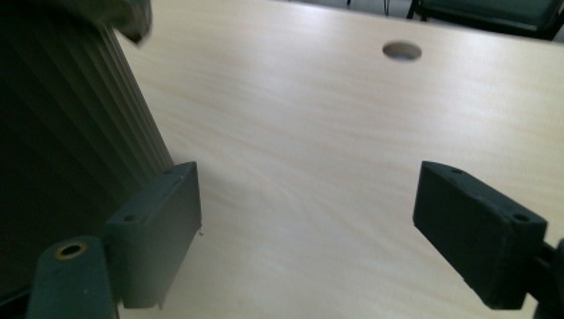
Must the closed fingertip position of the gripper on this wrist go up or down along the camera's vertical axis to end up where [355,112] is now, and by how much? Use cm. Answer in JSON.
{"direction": "up", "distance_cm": 5.7}

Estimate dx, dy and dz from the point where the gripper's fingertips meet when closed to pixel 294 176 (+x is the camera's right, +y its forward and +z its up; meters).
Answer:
(0.003, 0.150, -0.009)

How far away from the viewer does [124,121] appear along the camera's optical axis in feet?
0.543

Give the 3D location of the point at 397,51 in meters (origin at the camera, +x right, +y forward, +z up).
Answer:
(0.153, 0.380, 0.142)

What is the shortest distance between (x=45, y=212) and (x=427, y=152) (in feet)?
0.923

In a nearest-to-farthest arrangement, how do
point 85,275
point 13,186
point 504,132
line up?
point 85,275 < point 13,186 < point 504,132

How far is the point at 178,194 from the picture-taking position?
81 mm

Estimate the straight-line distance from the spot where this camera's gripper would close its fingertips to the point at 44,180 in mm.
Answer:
113

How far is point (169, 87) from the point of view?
360 mm

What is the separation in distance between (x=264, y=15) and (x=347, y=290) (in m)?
0.428

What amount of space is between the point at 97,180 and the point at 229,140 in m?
0.158

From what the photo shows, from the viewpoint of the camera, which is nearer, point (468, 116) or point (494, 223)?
point (494, 223)

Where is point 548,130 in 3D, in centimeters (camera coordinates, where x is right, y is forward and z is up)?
(25.8, 27.7, 2.7)

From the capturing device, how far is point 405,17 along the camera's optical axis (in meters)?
1.463

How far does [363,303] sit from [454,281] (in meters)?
0.066

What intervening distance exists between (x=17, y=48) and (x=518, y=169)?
13.54 inches

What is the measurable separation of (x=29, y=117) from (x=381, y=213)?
22.6cm

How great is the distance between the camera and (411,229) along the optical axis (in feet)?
0.734

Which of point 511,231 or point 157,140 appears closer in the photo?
point 511,231

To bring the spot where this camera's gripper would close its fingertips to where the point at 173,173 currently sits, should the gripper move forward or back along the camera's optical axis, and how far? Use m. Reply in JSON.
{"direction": "back", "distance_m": 0.024}

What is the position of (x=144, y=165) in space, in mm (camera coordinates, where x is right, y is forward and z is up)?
(-89, 187, -4)

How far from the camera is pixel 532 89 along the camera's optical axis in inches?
12.43

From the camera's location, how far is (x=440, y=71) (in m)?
0.347

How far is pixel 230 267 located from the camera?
21.4 cm

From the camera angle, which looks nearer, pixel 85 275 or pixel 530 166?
pixel 85 275

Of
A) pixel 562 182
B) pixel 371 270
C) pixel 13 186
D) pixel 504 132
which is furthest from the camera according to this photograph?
pixel 504 132

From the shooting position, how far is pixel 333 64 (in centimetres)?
36.8
